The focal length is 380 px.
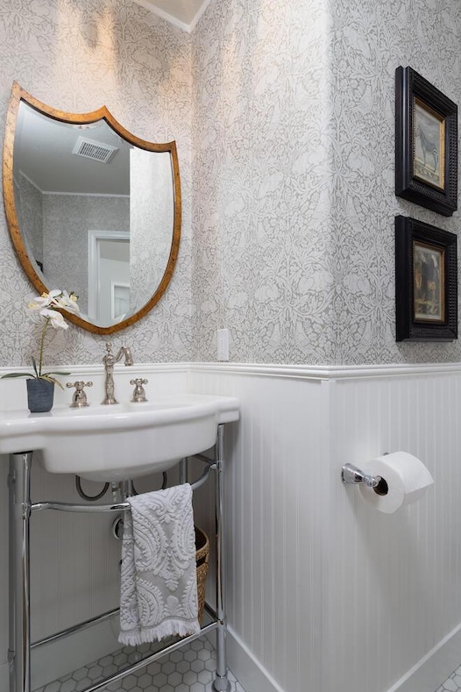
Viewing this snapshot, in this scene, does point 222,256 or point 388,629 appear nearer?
point 388,629

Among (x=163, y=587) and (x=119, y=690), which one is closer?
(x=163, y=587)

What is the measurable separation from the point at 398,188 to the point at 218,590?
1317 millimetres

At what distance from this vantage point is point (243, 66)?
48.6 inches

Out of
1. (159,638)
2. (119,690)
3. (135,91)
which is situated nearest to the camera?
(159,638)

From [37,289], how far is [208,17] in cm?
121

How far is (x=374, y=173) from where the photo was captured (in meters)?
1.03

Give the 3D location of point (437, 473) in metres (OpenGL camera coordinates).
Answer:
(0.66, -0.41, -1.21)

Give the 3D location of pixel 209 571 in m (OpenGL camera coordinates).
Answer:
(-0.08, -0.83, -1.37)

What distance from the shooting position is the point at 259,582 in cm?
111

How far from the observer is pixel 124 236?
1387 mm

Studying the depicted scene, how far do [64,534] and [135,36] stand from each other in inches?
71.3

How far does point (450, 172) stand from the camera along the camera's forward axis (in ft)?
4.10

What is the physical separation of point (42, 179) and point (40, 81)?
319 millimetres

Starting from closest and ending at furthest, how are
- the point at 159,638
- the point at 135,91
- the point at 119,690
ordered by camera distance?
the point at 159,638
the point at 119,690
the point at 135,91

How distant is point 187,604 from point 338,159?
119cm

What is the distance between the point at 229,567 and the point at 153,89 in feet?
5.83

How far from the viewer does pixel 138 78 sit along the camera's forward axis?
143 cm

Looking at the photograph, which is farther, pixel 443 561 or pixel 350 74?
pixel 443 561

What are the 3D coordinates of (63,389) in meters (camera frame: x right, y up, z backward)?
(-0.56, -0.15, -1.24)

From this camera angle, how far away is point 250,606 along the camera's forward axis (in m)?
1.15

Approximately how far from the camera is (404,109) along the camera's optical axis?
1076 millimetres

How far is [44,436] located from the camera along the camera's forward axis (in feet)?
2.76
